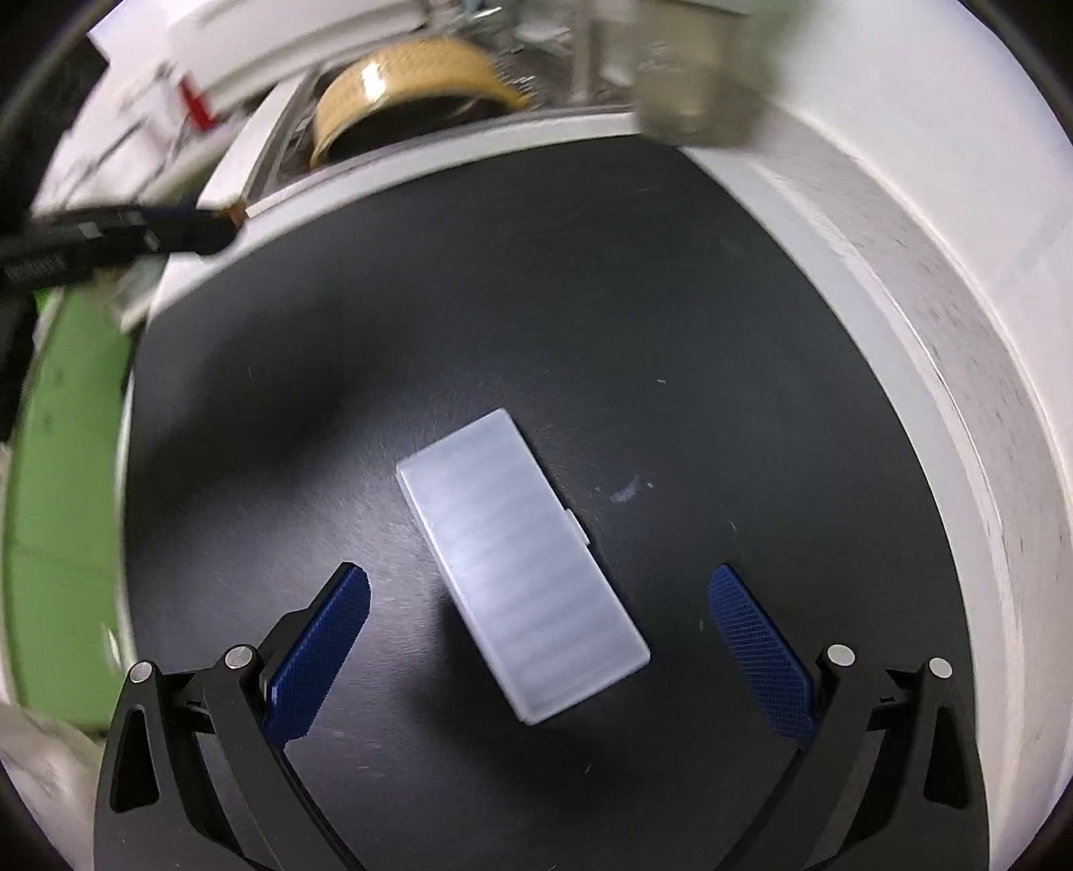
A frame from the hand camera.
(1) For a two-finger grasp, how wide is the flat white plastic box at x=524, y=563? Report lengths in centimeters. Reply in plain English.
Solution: Something like 5.3 centimeters.
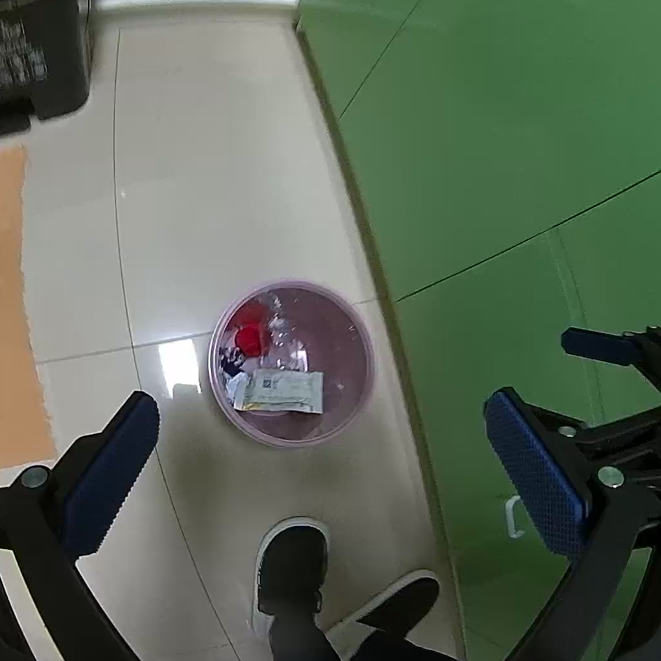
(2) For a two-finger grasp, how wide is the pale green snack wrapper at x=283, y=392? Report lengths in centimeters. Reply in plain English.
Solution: Something like 6.8 centimeters.
